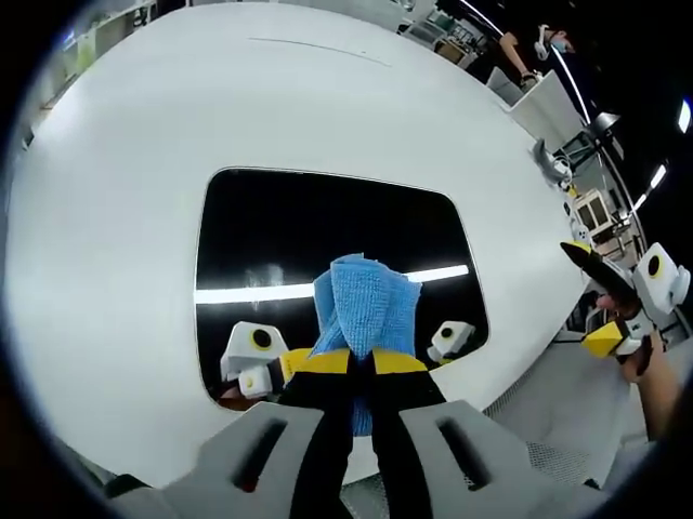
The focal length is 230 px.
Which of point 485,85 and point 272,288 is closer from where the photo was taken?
point 272,288

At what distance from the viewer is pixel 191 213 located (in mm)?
129

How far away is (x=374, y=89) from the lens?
0.288 meters

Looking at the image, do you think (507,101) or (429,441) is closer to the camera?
(429,441)

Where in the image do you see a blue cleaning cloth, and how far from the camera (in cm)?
(366, 305), 12.1 cm

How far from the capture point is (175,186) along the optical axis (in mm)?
129

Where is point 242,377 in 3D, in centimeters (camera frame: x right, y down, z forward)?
(-6.3, 6.8, 10.2)

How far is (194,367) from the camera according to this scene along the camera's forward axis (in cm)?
9.8

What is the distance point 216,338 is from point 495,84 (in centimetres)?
171.6

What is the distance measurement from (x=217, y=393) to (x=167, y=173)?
0.536ft

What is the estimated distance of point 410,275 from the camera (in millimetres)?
175

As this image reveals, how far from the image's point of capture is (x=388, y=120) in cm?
25.9

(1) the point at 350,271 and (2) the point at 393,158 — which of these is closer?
(1) the point at 350,271

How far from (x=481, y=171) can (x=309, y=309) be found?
337 mm

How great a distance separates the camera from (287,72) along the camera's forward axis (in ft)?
0.763

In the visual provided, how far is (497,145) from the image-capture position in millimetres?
424

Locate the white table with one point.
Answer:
(131, 163)

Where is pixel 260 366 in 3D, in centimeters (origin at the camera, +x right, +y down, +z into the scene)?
(-5.2, 6.1, 10.8)

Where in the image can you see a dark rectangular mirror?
(325,249)

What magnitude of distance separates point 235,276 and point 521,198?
481 millimetres
